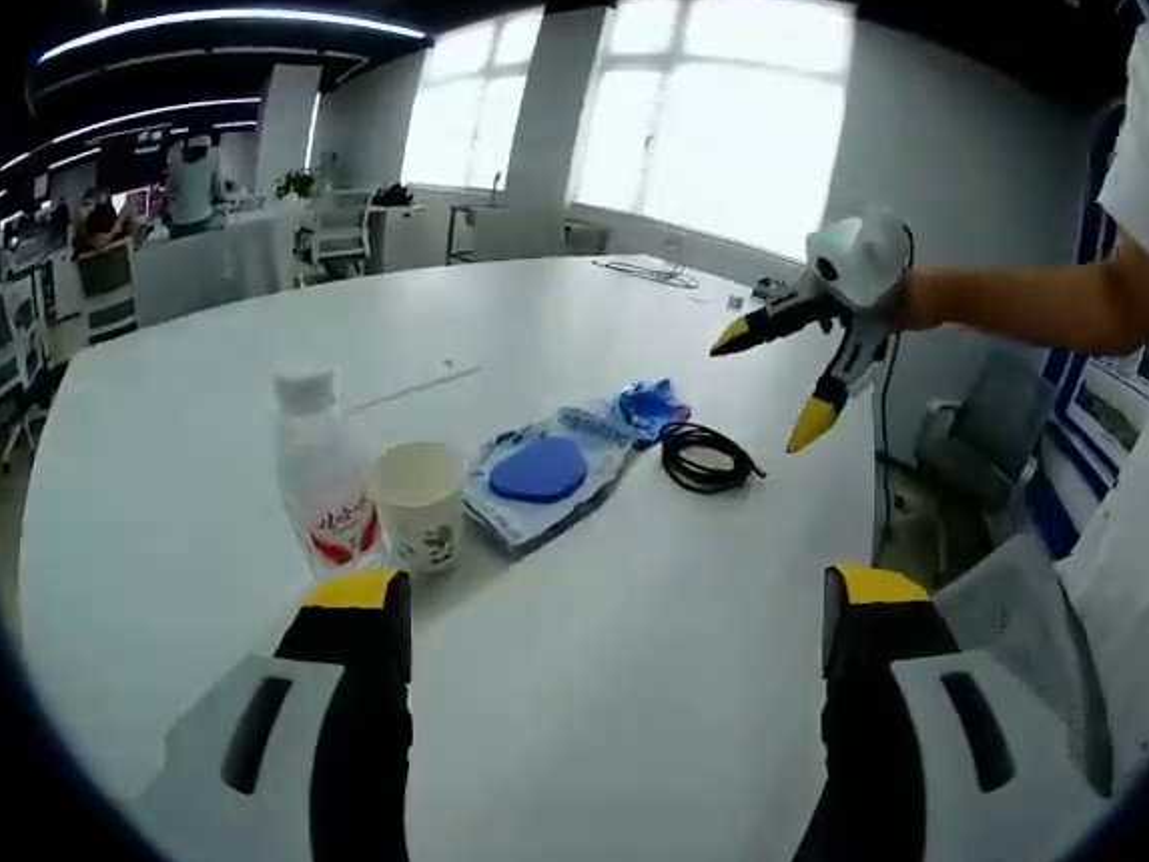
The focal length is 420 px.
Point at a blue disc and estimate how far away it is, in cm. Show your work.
Position in the image: (540, 472)
Endpoints: (496, 464), (585, 474)
Size in the image = √((585 − 496)² + (474 − 464)²) = 90 px
Actual size ≈ 8.8 cm
Depth = focal length × actual size / size in the image = 420 × 8.8 / 90 = 41.1 cm
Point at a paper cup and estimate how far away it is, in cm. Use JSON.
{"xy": [420, 504], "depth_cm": 23.6}
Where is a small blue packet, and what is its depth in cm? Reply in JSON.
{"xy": [650, 405], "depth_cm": 56.2}
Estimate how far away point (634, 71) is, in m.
2.296
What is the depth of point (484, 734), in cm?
17.3
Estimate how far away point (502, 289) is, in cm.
100.9
